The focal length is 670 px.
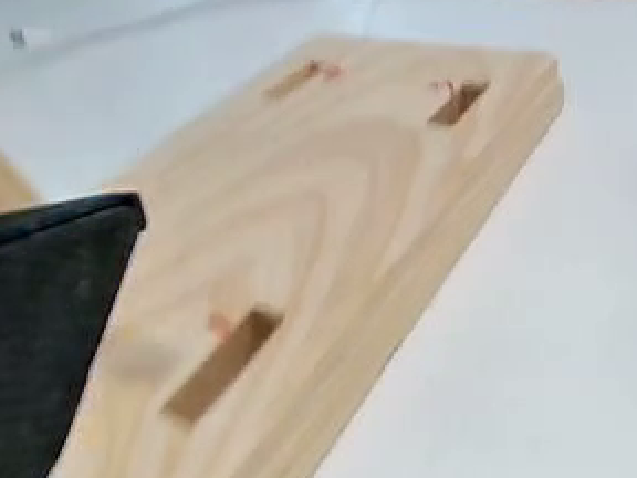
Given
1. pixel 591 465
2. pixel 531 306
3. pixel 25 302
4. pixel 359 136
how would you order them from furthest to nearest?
pixel 359 136 → pixel 531 306 → pixel 591 465 → pixel 25 302

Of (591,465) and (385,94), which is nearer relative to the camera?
(591,465)

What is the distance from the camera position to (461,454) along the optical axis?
180 mm

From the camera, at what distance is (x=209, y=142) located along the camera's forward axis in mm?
292

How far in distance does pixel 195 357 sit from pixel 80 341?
4.09 inches

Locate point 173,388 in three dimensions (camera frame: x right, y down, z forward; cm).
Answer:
(-3.5, 3.7, 18.8)

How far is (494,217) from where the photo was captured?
0.250m

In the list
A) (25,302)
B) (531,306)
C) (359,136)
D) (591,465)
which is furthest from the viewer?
(359,136)

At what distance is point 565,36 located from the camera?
1.139 ft

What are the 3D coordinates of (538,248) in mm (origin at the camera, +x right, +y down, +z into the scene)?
(77, 4, 230)

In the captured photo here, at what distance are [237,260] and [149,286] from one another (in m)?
0.027

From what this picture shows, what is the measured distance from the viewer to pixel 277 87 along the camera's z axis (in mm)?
319

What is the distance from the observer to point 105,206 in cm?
9.6

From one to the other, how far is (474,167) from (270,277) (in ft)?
0.271

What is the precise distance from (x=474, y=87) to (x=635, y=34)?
0.124 m

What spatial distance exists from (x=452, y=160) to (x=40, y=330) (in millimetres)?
179

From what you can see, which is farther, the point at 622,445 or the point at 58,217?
the point at 622,445

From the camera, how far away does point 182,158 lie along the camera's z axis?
28.7 centimetres

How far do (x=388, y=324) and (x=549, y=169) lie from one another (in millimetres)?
107

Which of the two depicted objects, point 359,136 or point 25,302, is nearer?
point 25,302

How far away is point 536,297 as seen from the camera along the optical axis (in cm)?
21.3

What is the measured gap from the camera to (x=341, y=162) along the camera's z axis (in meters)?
0.255

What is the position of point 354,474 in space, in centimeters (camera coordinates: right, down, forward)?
(1.0, 6.1, 18.5)
